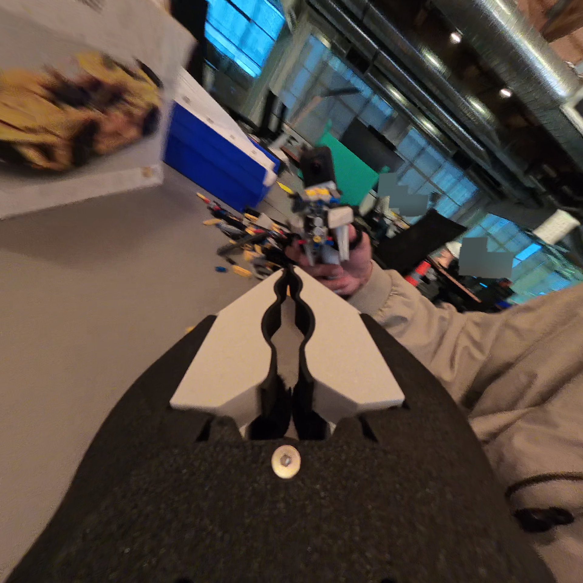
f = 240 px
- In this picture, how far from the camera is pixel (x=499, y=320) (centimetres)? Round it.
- Roughly 40 centimetres.
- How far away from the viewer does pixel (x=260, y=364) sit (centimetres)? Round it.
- Around 8 centimetres.
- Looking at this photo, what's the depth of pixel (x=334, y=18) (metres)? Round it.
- I'd say 4.40 metres.
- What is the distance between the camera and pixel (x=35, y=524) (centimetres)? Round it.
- 11 centimetres.
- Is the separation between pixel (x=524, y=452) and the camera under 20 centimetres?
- Nope.
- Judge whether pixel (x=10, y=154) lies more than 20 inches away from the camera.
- Nope.
